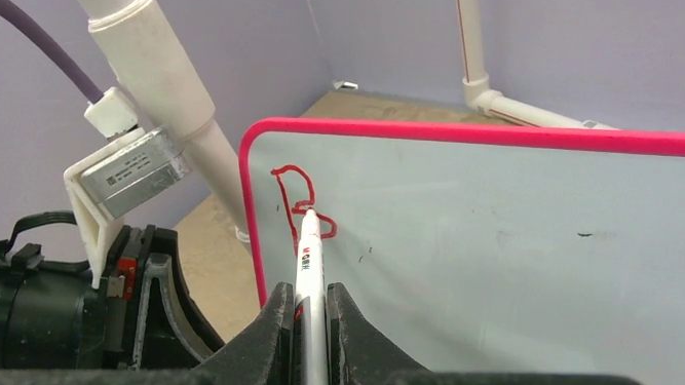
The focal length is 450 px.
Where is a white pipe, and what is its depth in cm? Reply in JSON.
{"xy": [130, 31], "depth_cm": 19.5}
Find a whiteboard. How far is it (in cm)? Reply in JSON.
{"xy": [533, 246], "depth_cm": 16.4}
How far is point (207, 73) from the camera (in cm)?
64.7
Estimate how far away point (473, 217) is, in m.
0.174
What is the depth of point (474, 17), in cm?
52.4
